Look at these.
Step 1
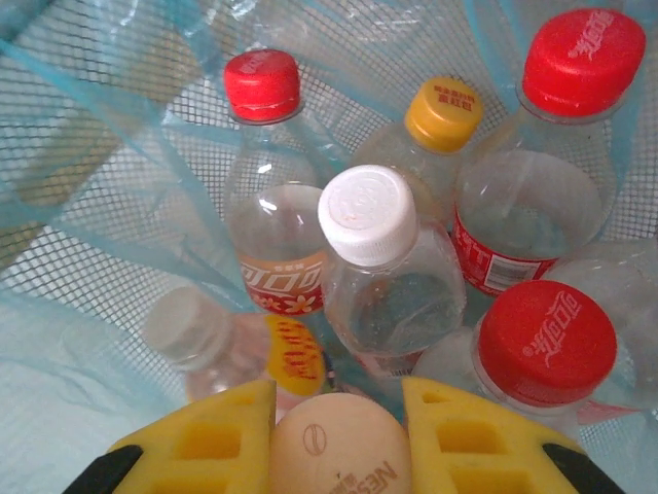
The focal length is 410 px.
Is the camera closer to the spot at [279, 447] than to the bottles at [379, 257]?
Yes
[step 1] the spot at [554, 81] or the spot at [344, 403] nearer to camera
spot at [344, 403]
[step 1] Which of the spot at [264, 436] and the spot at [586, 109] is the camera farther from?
spot at [586, 109]
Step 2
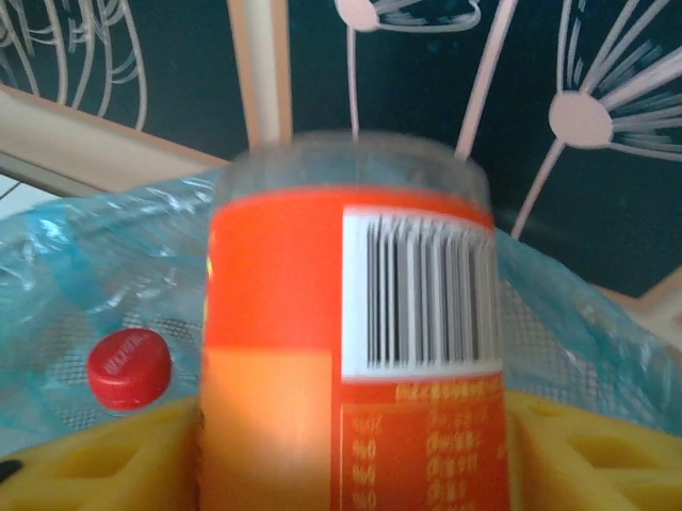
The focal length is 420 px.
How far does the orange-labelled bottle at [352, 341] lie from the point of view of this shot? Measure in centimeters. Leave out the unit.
6.2
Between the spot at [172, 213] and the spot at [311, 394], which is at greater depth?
spot at [172, 213]
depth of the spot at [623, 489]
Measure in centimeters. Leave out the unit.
5.5
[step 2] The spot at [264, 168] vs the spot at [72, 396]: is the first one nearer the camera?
Yes
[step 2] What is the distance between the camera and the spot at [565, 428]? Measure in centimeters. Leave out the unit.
7.0
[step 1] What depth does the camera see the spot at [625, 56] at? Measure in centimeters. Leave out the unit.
11.2
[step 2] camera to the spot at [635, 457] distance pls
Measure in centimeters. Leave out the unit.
6.7
